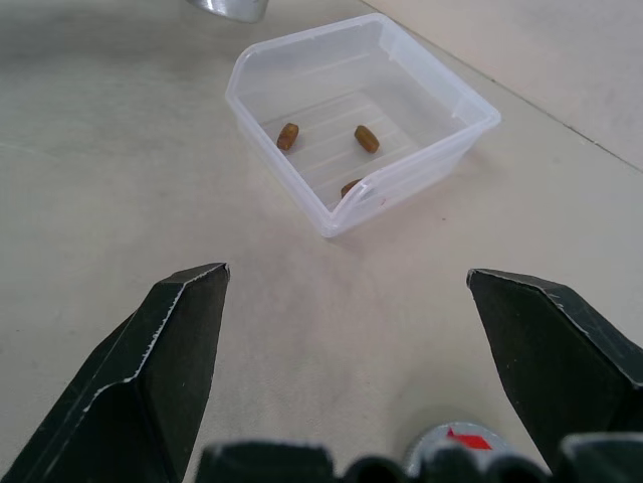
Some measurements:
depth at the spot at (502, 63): 39.7 centimetres
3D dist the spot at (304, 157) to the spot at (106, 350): 23.8 centimetres
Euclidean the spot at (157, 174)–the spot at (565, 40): 38.0 centimetres
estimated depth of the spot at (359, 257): 25.1 centimetres
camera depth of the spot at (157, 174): 26.1 centimetres
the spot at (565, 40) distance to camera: 36.2 centimetres
